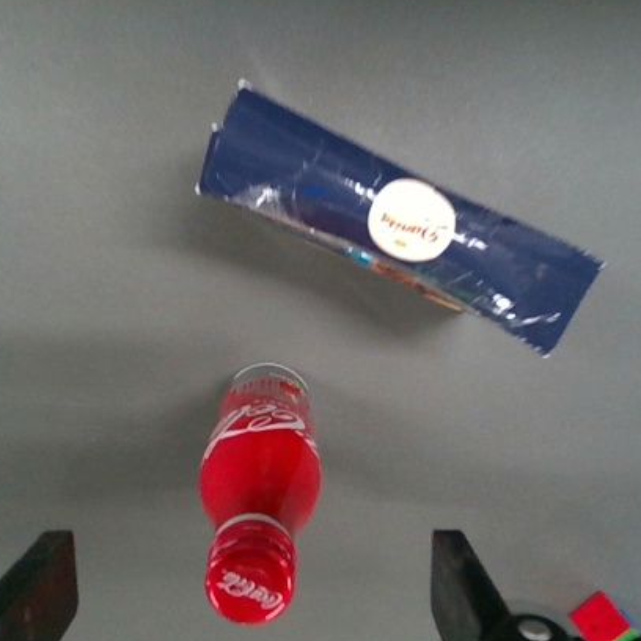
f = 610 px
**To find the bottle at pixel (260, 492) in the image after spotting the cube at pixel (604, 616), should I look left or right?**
left

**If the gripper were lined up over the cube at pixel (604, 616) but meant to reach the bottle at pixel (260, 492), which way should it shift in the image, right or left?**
left

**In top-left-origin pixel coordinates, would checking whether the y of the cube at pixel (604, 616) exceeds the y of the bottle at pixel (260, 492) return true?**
yes

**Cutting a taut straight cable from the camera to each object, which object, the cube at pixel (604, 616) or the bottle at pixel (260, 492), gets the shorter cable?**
the bottle

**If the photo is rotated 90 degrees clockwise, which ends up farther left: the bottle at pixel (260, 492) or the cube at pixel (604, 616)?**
the cube

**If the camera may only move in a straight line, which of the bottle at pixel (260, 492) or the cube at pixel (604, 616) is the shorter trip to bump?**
the bottle

